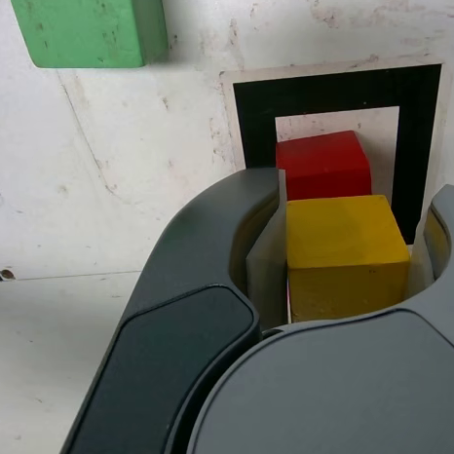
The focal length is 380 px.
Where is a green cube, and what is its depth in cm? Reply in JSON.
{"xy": [85, 24], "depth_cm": 13.1}
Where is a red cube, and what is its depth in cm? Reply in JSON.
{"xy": [321, 165], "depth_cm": 17.1}
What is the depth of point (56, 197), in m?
0.213
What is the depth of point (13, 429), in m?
0.356
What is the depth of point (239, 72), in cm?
17.5
